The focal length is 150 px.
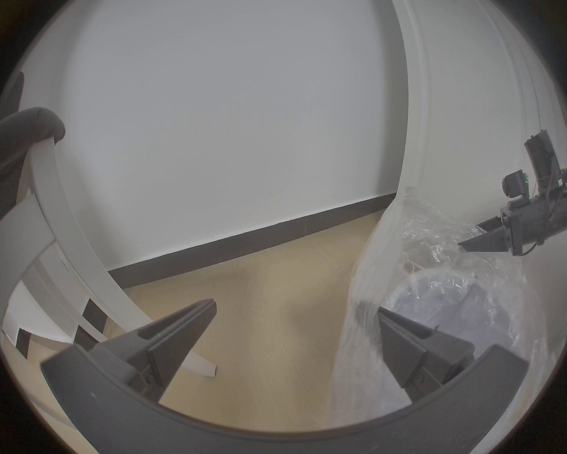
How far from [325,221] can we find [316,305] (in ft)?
1.244

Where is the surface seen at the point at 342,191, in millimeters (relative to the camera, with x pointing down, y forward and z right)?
(-151, 618, 253)

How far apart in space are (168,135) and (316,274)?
56.2 centimetres

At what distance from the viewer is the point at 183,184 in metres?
0.361

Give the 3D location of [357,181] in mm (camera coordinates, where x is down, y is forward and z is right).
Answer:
(-206, 629, 337)

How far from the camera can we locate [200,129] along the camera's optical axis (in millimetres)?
317

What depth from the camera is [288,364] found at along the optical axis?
0.790ft

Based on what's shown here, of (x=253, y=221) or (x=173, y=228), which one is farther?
(x=253, y=221)

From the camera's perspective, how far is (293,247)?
0.573 m

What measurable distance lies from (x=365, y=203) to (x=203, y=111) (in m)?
0.766

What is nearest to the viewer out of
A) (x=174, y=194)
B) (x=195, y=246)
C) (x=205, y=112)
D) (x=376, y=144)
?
(x=205, y=112)

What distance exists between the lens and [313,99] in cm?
38.9

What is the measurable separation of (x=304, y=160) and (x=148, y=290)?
69.4 cm

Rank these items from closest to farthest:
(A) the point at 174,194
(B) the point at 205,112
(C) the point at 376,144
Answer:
1. (B) the point at 205,112
2. (A) the point at 174,194
3. (C) the point at 376,144

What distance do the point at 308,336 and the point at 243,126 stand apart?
54.2 centimetres

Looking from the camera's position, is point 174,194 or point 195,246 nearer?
point 174,194

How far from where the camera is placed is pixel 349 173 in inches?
23.08

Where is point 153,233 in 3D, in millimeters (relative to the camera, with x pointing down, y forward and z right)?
(17, 374, -389)

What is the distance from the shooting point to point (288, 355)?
0.258m

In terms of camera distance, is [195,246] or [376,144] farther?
[376,144]

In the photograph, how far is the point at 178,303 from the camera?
0.365 meters

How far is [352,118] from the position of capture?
0.470 m

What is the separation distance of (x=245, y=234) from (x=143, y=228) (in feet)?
1.075
